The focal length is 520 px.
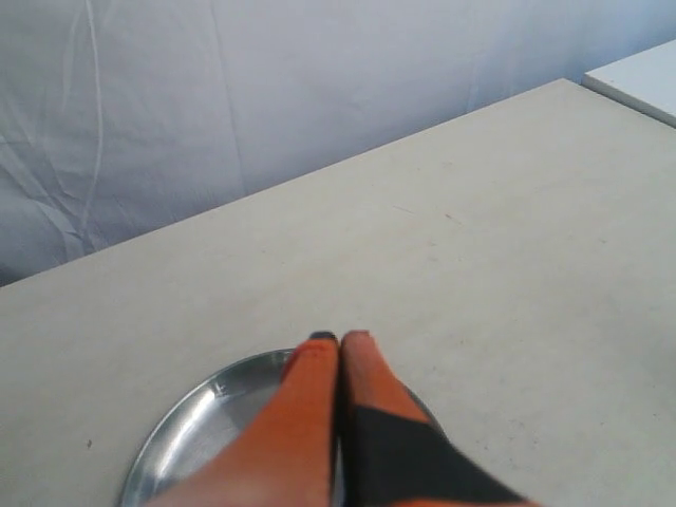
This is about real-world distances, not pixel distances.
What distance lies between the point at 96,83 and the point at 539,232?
565mm

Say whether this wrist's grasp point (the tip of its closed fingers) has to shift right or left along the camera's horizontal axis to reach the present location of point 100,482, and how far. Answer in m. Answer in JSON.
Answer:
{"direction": "left", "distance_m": 0.189}

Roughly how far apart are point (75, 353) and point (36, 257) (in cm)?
28.5

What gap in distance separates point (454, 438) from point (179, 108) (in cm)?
52.9

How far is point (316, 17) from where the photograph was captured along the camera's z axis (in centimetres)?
71.0

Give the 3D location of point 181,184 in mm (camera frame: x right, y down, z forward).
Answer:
(-230, -68, 773)

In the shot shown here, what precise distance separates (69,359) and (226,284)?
0.167 metres

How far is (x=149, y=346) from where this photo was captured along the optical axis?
520 millimetres

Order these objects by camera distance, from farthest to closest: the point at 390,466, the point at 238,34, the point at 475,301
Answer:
the point at 238,34, the point at 475,301, the point at 390,466

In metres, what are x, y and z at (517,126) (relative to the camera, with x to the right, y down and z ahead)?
(0.292, -0.168, 0.846)

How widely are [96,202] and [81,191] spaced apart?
2.6 cm

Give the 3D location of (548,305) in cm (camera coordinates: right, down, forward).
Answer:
(21.9, 7.8, 54.1)

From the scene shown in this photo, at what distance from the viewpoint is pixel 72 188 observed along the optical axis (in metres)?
0.701

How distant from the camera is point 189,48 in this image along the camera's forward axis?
65.7cm

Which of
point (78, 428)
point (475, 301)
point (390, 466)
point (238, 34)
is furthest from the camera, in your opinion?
point (238, 34)

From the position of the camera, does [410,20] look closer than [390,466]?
No

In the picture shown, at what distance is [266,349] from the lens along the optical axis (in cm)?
51.2

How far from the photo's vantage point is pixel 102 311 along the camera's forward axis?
0.556 m

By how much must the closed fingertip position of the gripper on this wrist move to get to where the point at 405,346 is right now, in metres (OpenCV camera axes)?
(0.065, 0.082, 0.385)

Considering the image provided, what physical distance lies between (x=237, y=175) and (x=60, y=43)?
295 mm

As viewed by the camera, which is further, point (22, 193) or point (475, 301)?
point (22, 193)

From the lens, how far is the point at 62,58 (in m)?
0.600

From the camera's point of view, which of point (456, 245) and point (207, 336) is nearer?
point (207, 336)

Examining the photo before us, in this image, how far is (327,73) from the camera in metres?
0.773

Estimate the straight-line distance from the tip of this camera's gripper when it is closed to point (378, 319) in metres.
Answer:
0.420

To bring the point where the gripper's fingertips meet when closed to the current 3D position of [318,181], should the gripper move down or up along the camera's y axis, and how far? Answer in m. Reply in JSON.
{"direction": "up", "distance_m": 0.101}

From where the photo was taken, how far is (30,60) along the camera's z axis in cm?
58.6
